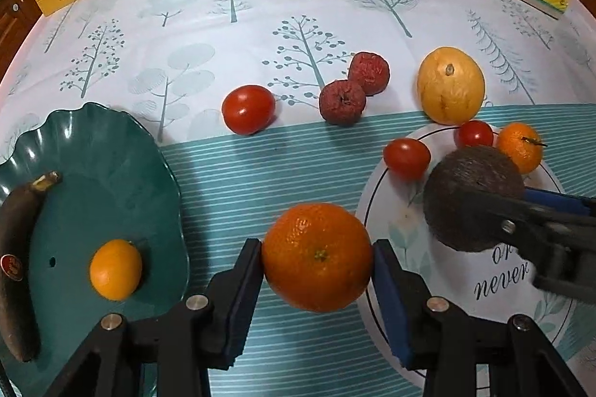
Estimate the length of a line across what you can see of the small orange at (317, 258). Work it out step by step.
True size ≈ 4.2 cm
Endpoints: (317, 202), (317, 311)
Size in pixels = 311 - 202 = 109 px
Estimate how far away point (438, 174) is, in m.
0.146
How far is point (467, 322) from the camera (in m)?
0.064
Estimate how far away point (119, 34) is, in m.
0.253
